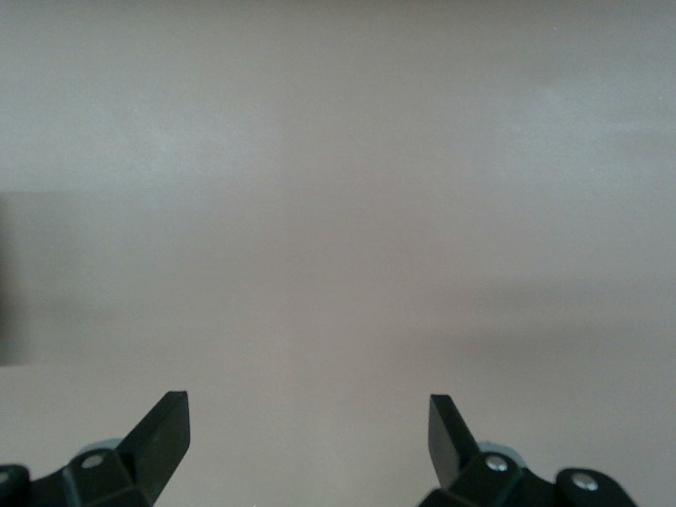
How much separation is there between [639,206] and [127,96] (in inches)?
28.18

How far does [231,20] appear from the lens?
53.2 cm

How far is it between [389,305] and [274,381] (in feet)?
0.662

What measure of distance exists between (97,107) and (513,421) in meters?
0.740

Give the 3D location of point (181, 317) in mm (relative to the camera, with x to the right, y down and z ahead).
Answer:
(-229, 89, 585)

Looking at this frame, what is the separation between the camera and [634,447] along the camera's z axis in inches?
23.88

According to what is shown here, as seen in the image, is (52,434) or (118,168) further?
(52,434)

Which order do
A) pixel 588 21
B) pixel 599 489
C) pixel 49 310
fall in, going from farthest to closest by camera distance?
pixel 49 310 → pixel 588 21 → pixel 599 489

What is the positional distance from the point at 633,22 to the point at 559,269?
0.334 metres

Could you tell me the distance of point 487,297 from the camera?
578mm

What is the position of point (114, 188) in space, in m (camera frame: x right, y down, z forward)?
(-0.313, -0.092, 0.562)

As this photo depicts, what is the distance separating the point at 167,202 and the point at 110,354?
9.47 inches

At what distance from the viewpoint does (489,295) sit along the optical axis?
0.578m

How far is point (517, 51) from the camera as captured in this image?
0.534m

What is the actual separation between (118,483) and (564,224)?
1.960 ft

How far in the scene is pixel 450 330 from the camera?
1.920 ft

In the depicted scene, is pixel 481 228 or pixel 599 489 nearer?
pixel 599 489

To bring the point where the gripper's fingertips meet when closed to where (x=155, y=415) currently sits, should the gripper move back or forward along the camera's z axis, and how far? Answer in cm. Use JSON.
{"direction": "back", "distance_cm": 3.5}

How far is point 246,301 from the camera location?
58.2 cm

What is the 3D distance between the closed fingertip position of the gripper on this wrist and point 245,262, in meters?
0.431

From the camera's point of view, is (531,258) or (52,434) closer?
(531,258)

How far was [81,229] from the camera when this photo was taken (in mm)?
570

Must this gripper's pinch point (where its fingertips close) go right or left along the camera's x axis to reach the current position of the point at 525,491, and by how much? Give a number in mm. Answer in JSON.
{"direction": "right", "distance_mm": 56}

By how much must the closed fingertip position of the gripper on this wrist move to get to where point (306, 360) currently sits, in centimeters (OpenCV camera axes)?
(-3.8, 9.3, 42.9)

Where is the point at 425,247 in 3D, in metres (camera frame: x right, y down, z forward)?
(0.118, -0.010, 0.570)

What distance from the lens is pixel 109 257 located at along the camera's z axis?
22.63 inches

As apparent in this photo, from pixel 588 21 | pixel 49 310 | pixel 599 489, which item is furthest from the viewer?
pixel 49 310
